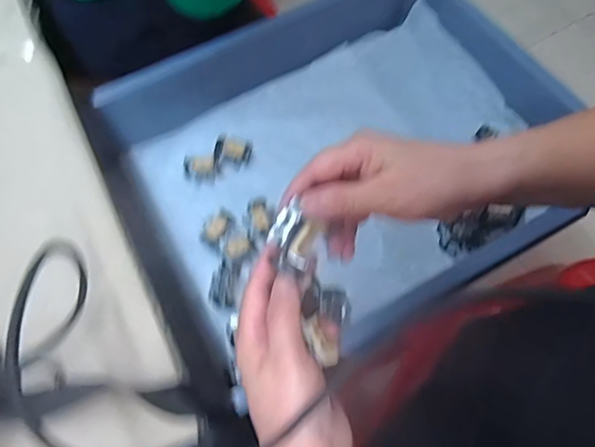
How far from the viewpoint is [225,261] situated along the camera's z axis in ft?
2.031

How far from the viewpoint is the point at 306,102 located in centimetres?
72.3

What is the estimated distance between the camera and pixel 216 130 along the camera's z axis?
2.237 ft

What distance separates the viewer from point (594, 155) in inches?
12.65

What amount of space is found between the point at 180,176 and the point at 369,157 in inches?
16.32

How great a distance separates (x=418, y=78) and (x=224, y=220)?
36.5cm

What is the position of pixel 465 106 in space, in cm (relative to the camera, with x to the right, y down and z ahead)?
(23.9, -17.0, 71.0)

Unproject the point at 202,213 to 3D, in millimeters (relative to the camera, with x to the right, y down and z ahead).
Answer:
(-130, -15, 654)

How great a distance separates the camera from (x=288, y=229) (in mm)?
310

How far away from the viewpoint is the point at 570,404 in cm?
45.8

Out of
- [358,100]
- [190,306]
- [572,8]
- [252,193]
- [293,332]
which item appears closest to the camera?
[293,332]

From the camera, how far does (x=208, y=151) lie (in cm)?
67.8

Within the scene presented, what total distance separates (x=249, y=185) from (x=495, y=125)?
0.348m

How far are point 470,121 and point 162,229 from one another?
18.06 inches

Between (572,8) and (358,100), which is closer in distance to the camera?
(358,100)

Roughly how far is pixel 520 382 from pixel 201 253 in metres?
0.378

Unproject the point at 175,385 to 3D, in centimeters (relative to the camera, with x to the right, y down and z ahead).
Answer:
(-8.0, 10.4, 31.8)

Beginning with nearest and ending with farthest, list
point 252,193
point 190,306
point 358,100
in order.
point 190,306 < point 252,193 < point 358,100

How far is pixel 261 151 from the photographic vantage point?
0.687 metres

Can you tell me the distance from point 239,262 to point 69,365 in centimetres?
31.6

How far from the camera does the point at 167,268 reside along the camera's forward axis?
2.035 feet

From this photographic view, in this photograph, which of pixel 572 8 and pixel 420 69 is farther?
pixel 572 8

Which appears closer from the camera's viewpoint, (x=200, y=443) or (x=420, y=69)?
(x=200, y=443)
